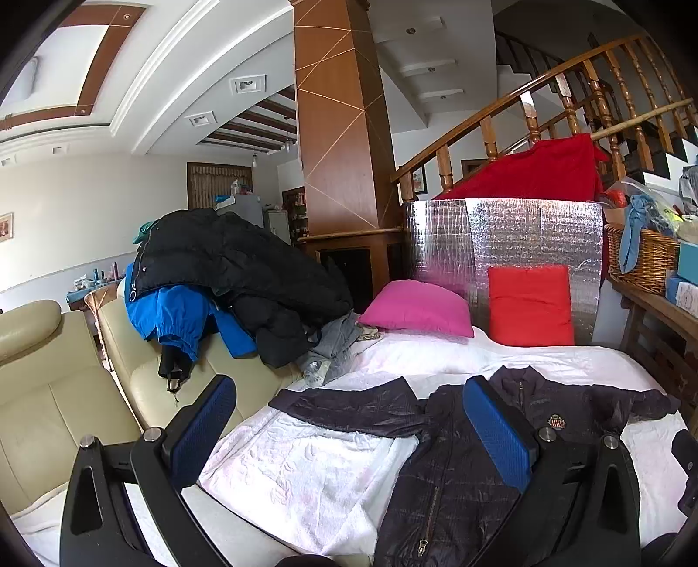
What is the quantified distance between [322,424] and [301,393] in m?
0.136

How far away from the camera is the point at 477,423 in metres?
0.093

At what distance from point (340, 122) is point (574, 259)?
1298mm

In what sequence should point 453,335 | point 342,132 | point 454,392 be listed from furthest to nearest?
point 342,132
point 453,335
point 454,392

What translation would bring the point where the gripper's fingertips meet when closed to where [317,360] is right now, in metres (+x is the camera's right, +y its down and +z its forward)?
(-0.086, 0.144, 0.626)

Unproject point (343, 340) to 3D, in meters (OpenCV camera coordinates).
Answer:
(-0.015, 0.127, 0.808)

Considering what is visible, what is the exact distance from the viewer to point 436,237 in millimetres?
1227

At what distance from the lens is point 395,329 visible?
85.6 cm

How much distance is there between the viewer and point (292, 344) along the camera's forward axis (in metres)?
0.731

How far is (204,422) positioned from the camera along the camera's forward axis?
0.080 m

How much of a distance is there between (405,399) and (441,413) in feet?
0.277

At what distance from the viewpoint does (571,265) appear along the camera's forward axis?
894 mm

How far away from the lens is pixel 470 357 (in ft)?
2.481

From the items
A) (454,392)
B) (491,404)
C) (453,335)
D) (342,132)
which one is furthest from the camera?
(342,132)

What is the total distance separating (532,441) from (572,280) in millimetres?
1284

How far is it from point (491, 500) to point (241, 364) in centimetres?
67.7

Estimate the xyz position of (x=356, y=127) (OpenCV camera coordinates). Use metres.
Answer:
(0.042, -0.827, 1.104)

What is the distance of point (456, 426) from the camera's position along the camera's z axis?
473 millimetres

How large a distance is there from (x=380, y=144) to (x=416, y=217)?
422 mm

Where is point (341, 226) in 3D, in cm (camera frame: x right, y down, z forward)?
(-3.1, -35.0, 126.1)

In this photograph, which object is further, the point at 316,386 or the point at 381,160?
the point at 381,160

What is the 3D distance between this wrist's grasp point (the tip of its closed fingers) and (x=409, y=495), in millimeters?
388

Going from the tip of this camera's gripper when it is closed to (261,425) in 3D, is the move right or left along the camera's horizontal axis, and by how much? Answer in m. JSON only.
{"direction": "left", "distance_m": 0.211}

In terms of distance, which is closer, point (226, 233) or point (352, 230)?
point (226, 233)

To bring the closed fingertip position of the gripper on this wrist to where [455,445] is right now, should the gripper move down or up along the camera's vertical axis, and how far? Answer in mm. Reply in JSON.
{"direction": "down", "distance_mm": 251}

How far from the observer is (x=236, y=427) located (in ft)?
1.916
